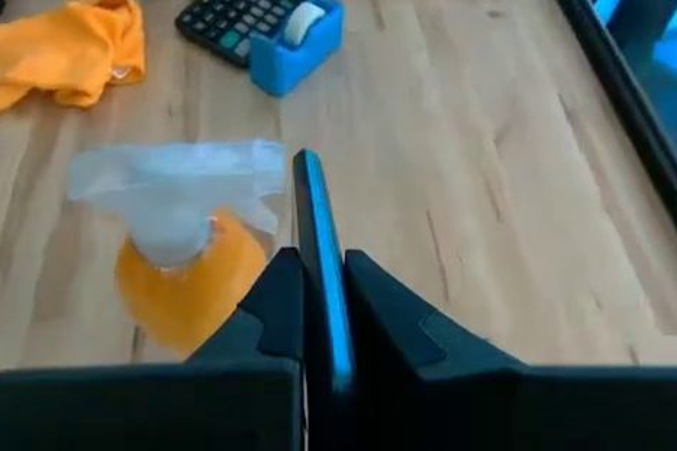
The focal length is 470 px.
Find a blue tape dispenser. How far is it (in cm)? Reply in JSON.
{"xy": [289, 54], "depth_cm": 48.1}
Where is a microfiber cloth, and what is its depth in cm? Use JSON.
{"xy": [70, 51], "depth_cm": 49.6}
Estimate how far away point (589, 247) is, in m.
0.424
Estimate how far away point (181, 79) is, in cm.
53.0
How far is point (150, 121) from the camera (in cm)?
49.9
